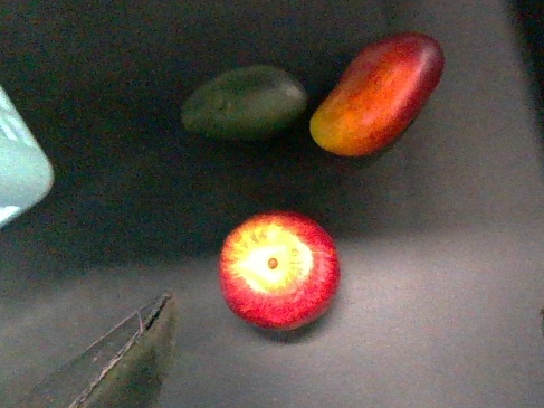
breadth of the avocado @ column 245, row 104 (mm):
55
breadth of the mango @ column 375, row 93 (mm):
64
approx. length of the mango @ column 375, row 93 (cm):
11.6
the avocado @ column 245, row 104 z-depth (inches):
13.1
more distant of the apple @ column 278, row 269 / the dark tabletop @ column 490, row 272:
dark tabletop
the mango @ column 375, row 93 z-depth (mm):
328
